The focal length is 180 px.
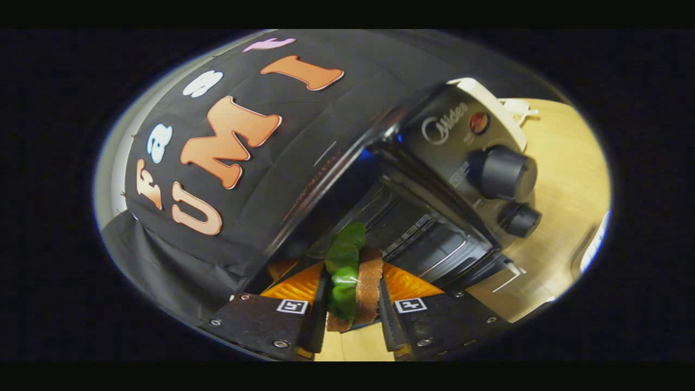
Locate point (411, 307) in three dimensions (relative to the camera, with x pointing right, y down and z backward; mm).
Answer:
(26, 53, -63)

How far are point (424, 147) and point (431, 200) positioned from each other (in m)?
0.04

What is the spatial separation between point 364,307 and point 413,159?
99mm

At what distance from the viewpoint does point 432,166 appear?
8.3 centimetres

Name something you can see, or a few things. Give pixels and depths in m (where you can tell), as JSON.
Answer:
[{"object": "wooden bench", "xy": [564, 178]}, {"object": "open toaster oven", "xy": [434, 189], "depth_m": 0.094}]

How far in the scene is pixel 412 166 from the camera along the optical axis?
8.3 centimetres

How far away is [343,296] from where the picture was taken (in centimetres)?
9.4

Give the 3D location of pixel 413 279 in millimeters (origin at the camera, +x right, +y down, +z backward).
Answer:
(38, 55, -97)

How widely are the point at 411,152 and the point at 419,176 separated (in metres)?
0.02

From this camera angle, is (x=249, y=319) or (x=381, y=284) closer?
(x=249, y=319)

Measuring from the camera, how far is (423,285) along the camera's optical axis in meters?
0.09

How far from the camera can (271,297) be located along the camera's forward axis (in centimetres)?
7.0

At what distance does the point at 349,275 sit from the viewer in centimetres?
10.1

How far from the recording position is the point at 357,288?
9.6 cm

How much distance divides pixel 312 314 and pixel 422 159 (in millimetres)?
102

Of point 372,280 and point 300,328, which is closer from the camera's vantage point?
point 300,328

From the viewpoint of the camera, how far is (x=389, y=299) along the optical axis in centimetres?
7.7
